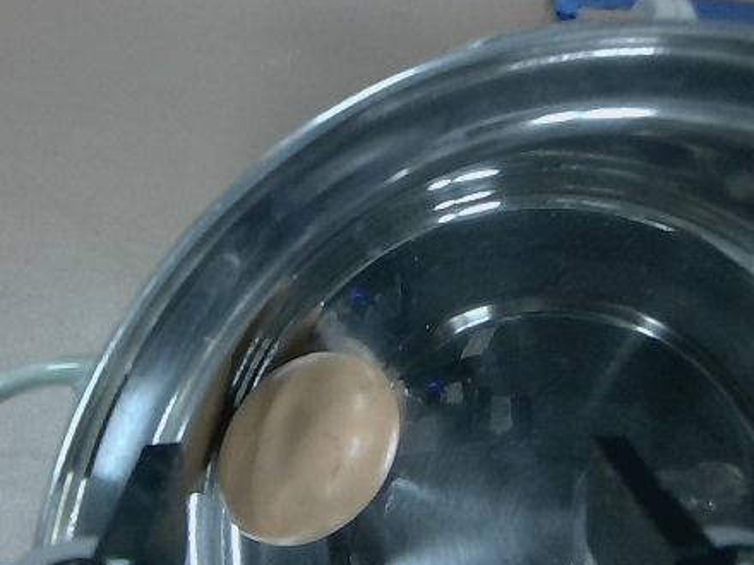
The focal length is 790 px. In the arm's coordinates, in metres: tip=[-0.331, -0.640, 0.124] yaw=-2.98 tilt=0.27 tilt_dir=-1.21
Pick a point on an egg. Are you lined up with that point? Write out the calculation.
Egg: at (309, 444)
Going straight down, the gripper lands at: (377, 436)
Error right in the image ≈ -0.017 m
Error up in the image ≈ -0.001 m
Image right, in the arm's axes = (cos(yaw), sin(yaw)) = (cos(-2.98), sin(-2.98)) = (-0.987, -0.161)
Image up, in the arm's axes = (-sin(yaw), cos(yaw)) = (0.161, -0.987)
Move = error right × image right + error up × image up = -0.017 × (-0.987, -0.161) + (-0.001) × (0.161, -0.987) = (0.017, 0.004) m
Goal = tip + move = (-0.331, -0.640) + (0.017, 0.004) = (-0.314, -0.636) m
Distance to move = √(0.017² + 0.004²) = 0.017 m
Lined up (within 0.02 m)? 0.017 < 0.02, so yes
